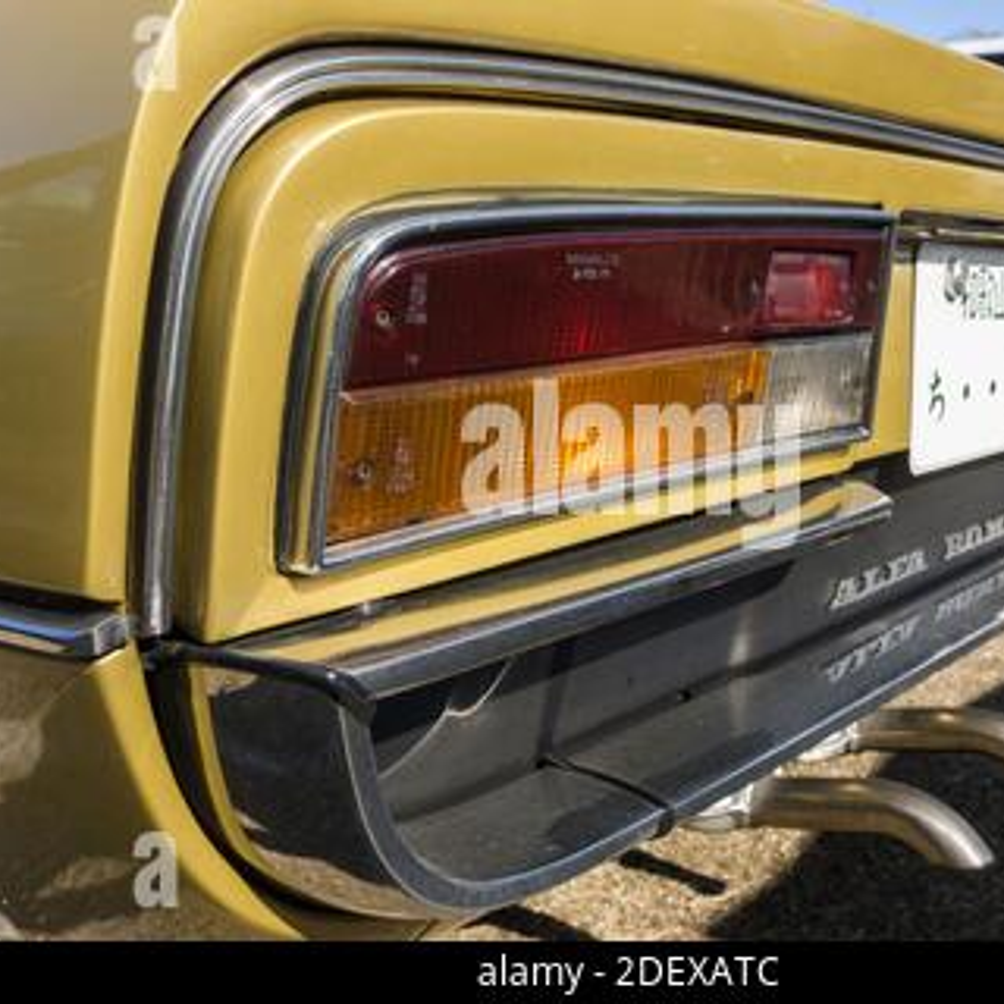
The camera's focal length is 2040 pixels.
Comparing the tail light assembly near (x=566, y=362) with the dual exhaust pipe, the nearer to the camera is the tail light assembly.
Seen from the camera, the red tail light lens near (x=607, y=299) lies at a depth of 114.7 centimetres.
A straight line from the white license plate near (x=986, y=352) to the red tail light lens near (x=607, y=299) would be 49.4 centimetres long.
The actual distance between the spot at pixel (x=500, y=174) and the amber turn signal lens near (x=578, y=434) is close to 16.4 centimetres.
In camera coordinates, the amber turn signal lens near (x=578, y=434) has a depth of 115.9 centimetres.
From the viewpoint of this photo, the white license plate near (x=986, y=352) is 155.1 centimetres away.
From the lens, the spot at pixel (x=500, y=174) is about 107.1 centimetres away.
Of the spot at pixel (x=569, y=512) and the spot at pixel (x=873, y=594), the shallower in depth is the spot at pixel (x=569, y=512).
